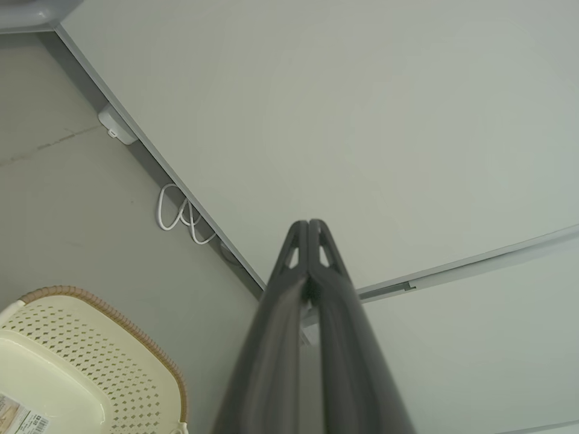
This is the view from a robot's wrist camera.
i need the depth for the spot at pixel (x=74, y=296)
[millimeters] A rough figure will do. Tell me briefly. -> Estimated at 397 millimetres.
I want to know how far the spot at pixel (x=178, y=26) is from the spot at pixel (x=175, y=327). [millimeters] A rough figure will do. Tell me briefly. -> Estimated: 638 millimetres.
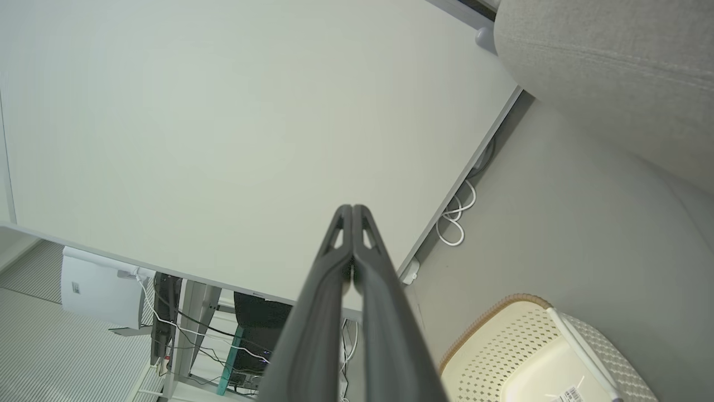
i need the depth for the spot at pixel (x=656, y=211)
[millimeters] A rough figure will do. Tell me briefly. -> Estimated at 397 millimetres.
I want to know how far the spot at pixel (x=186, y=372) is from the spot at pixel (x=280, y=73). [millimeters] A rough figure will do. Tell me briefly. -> Estimated: 1764 millimetres.
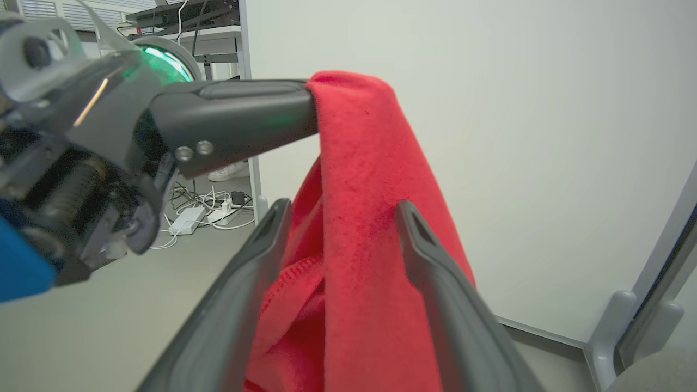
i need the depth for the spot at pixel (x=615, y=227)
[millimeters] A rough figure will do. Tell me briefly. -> Estimated at 490 millimetres.
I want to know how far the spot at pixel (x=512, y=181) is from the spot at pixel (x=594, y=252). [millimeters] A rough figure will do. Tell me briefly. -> Estimated: 219 millimetres.
